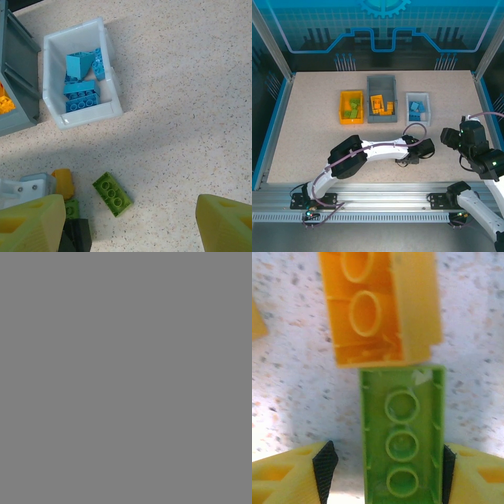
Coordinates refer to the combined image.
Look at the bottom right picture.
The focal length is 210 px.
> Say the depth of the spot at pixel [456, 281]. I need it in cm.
8.2 centimeters
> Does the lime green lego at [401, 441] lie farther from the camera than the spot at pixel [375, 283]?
Yes
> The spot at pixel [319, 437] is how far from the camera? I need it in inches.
3.7 inches
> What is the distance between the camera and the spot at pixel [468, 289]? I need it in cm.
8.2 centimeters
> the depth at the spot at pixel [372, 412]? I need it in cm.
8.2 centimeters
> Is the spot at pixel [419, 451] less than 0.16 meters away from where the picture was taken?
Yes
